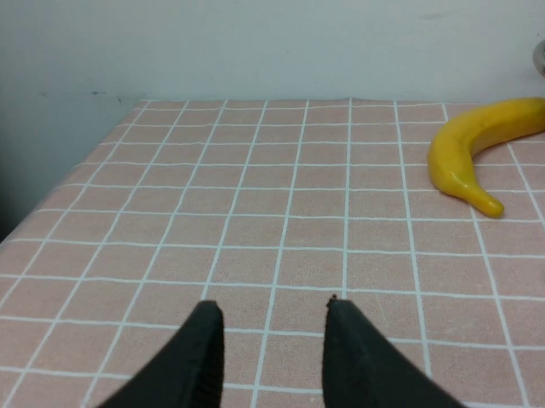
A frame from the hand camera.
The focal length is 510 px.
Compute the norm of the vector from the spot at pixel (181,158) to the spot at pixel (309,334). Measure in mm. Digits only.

248

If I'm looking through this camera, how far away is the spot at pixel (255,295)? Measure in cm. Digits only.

34.3

